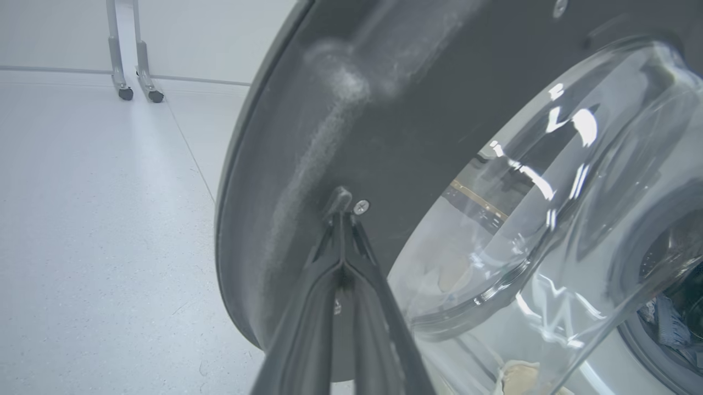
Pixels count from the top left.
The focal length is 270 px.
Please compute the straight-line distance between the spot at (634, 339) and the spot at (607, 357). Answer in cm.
Approx. 5.1 centimeters.
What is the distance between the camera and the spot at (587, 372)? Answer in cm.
Approx. 39.4 centimeters.
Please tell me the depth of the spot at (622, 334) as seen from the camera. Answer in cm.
Approx. 36.2 centimeters.
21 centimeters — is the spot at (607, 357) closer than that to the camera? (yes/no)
No.
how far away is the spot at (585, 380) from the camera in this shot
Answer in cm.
Approx. 39.3 centimeters.
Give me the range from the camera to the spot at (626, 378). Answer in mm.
Approx. 360 millimeters.
